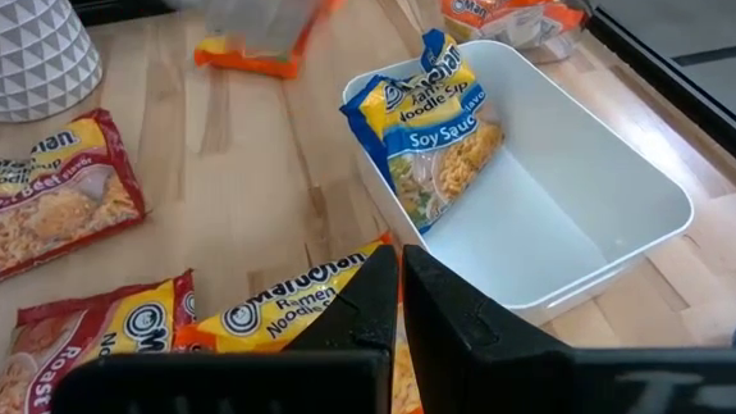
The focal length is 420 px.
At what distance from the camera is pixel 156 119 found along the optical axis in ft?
1.327

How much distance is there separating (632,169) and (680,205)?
1.34 inches

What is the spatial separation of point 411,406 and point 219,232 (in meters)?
0.190

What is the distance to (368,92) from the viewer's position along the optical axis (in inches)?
10.64

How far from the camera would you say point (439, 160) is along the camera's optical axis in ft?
0.962

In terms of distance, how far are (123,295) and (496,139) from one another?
0.932 ft

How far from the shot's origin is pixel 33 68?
0.376 metres

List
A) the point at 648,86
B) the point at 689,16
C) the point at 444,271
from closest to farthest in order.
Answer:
1. the point at 444,271
2. the point at 648,86
3. the point at 689,16

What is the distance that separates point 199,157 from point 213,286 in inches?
5.28

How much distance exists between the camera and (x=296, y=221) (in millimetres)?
323

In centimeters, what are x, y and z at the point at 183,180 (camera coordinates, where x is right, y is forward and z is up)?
(-15.6, 35.4, 2.3)

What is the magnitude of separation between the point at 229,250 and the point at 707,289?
1.074ft

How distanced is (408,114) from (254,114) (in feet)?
0.600

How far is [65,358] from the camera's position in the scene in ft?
0.760

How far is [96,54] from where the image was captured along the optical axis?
447 millimetres

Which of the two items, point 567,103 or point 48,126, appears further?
point 48,126

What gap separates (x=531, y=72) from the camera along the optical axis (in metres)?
0.298

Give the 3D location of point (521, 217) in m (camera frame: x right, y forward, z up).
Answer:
(0.114, 0.310, -0.008)

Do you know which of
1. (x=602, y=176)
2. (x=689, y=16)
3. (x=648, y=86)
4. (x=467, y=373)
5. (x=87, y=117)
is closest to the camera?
(x=467, y=373)

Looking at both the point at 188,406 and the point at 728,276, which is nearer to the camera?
the point at 188,406

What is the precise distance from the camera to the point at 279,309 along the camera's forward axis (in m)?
0.237

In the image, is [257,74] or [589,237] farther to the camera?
[257,74]

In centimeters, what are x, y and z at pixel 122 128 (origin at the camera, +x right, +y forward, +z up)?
(-23.6, 39.9, 7.5)
